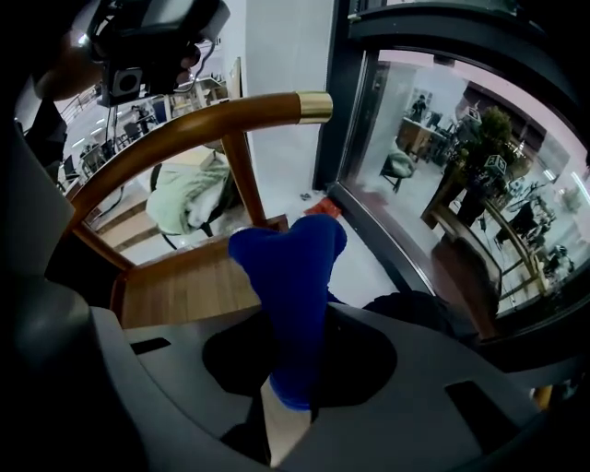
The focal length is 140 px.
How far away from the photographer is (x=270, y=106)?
0.078 metres

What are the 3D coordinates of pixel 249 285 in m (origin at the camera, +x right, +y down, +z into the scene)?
(-0.054, 0.052, 0.135)

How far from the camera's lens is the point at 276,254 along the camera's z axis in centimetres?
8.6

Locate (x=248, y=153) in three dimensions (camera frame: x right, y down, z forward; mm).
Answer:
(-46, -71, 107)

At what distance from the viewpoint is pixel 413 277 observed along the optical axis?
36.7 centimetres

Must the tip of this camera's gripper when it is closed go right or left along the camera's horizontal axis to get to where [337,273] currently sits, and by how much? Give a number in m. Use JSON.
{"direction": "right", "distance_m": 0.123}

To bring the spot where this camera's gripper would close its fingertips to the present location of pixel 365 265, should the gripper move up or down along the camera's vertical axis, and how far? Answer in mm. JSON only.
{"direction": "down", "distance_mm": 52}

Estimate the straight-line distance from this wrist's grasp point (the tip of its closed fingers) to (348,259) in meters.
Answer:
0.395

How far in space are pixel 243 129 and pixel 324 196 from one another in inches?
22.66

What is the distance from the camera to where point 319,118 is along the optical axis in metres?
0.095

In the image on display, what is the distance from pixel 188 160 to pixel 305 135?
516mm

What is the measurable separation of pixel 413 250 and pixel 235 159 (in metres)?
0.584

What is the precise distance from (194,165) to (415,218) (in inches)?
42.18

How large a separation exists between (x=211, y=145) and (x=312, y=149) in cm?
52.2

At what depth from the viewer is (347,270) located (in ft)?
1.436

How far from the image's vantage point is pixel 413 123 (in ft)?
5.793

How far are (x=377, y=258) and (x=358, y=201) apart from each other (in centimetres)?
26.5

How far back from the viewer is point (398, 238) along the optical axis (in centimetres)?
46.3

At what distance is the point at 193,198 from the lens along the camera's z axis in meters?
0.443

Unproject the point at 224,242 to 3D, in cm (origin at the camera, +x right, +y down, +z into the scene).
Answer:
(-9.2, 0.9, 15.3)

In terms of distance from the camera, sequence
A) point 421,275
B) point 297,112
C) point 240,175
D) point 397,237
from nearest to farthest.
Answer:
point 297,112 < point 240,175 < point 421,275 < point 397,237

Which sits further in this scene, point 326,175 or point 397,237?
point 326,175

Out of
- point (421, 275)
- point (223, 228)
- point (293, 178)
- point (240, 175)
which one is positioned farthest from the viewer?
point (223, 228)

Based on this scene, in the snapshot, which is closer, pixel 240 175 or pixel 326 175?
pixel 240 175

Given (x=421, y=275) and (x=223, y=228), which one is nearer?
(x=421, y=275)

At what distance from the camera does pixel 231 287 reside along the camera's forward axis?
0.438ft

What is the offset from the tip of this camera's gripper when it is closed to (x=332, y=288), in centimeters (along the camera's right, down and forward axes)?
(10.0, 10.9, 30.0)
